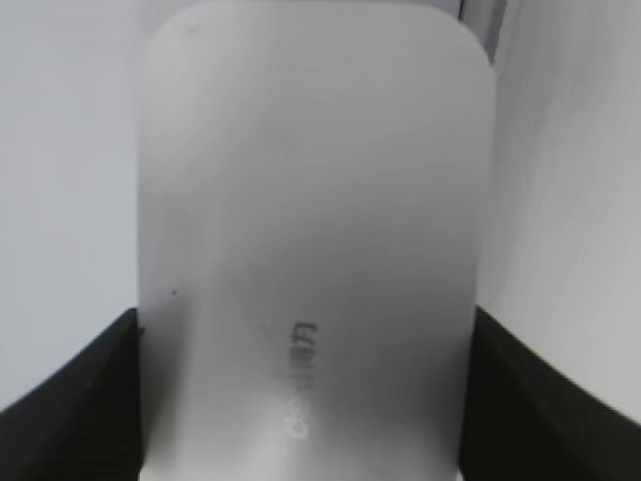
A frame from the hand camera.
Seen from the camera, which is farther off, the surface at (604, 478) or the eraser @ (308, 232)? -> The eraser @ (308, 232).
Seen from the camera, which is farther off, the surface at (196, 395) or the surface at (573, 112)? -> The surface at (573, 112).
Now find how far the eraser @ (308, 232) is from the surface at (141, 344). (Unit: centimetres) -> Approx. 3.7 centimeters.
Camera distance of the surface at (400, 185)? (Unit: centimetres) -> Approx. 10.0 centimeters.
Distance from camera to the surface at (460, 92): does it exceed 7 centimeters? Reply YES or NO. -> YES.
Range to the surface at (437, 320)? (Unit: centimetres) -> Approx. 10.4 centimeters.
Could you estimate how far the surface at (141, 344) is from the camera? (Unit: centimetres) -> Approx. 10.4 centimeters.
